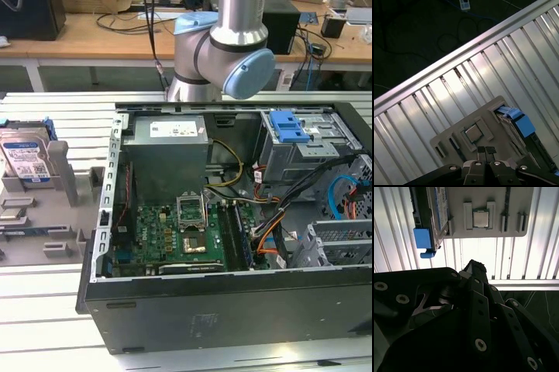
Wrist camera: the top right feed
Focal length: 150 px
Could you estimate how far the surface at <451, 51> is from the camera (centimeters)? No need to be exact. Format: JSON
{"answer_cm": 124}
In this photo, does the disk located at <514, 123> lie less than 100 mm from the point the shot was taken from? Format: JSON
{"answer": false}
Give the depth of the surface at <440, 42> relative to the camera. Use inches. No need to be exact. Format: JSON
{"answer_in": 49}
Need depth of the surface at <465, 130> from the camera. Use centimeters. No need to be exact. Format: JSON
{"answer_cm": 35}
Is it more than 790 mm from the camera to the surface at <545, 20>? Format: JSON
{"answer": false}
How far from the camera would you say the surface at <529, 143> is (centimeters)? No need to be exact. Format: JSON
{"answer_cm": 22}
